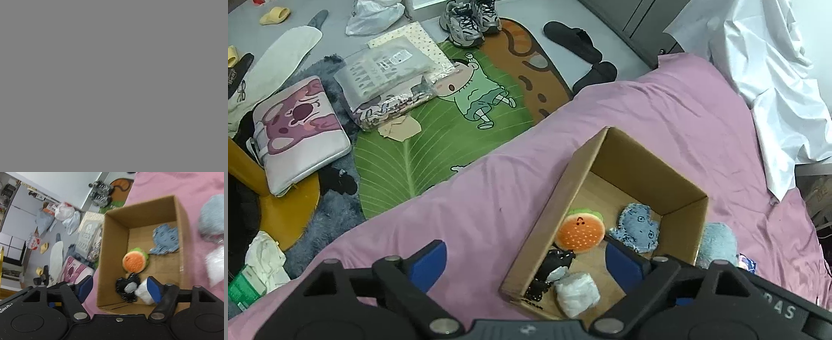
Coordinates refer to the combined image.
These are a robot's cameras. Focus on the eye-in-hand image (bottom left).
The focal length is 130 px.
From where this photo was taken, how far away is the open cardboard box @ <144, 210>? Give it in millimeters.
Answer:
Close to 241 mm.
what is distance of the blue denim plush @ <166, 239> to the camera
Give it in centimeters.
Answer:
Approximately 24.5 cm.
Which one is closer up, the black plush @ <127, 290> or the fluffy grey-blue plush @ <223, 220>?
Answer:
I'd say the fluffy grey-blue plush.
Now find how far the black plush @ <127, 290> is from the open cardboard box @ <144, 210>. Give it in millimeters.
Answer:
About 163 mm, straight-line.
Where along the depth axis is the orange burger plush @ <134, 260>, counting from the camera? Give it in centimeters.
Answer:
Its depth is about 26.6 cm.
